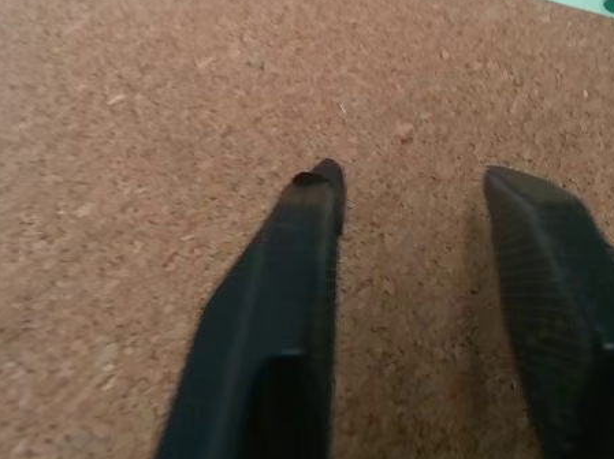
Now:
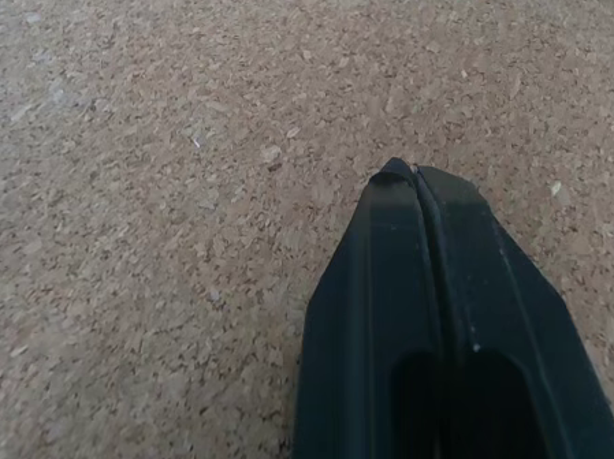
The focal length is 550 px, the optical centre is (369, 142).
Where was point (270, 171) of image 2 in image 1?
[402, 142]
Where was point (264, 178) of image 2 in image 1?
[396, 147]
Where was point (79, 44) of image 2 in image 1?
[256, 17]
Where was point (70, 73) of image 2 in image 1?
[246, 38]
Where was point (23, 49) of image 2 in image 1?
[212, 14]
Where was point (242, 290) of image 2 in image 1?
[367, 230]
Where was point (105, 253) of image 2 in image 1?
[260, 180]
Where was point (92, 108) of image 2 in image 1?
[261, 68]
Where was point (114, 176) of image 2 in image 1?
[273, 123]
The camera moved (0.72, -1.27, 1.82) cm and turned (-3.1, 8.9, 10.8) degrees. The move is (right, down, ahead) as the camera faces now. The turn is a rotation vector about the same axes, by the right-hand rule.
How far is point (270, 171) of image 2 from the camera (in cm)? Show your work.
In image 1: (402, 142)
Lens distortion: small
Without the rotation = (402, 142) rotated by (3.1, -8.9, -10.8) degrees = (313, 114)
Shift in y = 114 - 171 = -57 px
Pixels from centre = 114 - 142 = -28 px
Depth = (focal length * move down - pixels from centre * move ahead) / shift = (550 * (-1.27) - (-28) * 1.82) / (-57) = (-698.5 - (-50.96)) / (-57) = -647.54 / (-57) = 11.4 cm
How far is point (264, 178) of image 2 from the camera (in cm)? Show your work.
In image 1: (396, 147)
Lens distortion: small
Without the rotation = (396, 147) rotated by (3.1, -8.9, -10.8) degrees = (308, 120)
Shift in y = 120 - 178 = -58 px
Pixels from centre = 120 - 142 = -22 px
Depth = (focal length * move down - pixels from centre * move ahead) / shift = (550 * (-1.27) - (-22) * 1.82) / (-58) = (-698.5 - (-40.04)) / (-58) = -658.46 / (-58) = 11.4 cm
